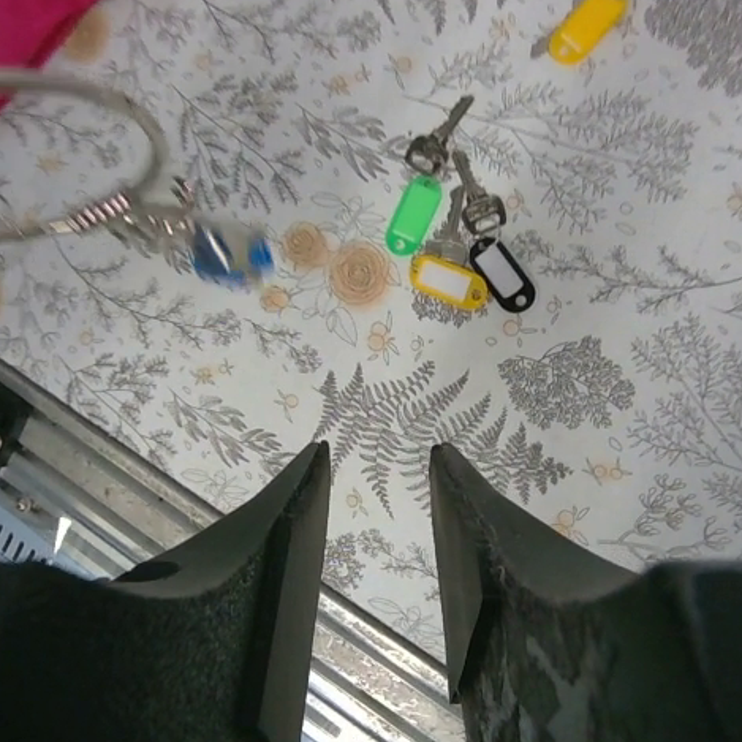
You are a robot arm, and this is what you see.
**Question:** State the lateral offset of the yellow-tagged key @ (439, 277) with respect to the gripper tips.
**Answer:** My estimate is 3.2 cm right.

**Question:** Estimate the camera's range to the green-tagged key @ (415, 214).
**Answer:** 36.9 cm or so.

**Question:** Does the TCP fall short of the yellow-tagged key @ (439, 277) after 50 cm along its heading? Answer yes or no.
**Answer:** no

**Question:** Which way to the green-tagged key @ (415, 214) from the tool tip, left or right?
**Answer:** Right.

